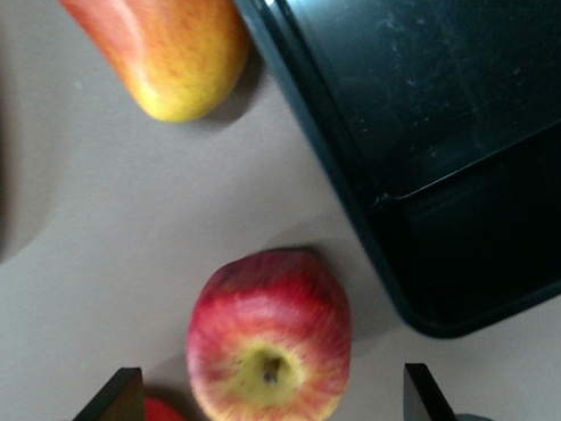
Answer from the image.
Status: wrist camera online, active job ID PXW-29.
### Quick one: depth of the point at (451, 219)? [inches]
around 6.4 in

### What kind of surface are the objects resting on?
They are resting on a plain, light greyish surface.

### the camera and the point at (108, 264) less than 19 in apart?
yes

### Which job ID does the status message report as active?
PXW-29

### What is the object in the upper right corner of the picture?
A black tray

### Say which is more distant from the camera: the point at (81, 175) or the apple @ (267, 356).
the point at (81, 175)

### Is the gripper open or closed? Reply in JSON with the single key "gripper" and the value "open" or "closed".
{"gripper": "open"}

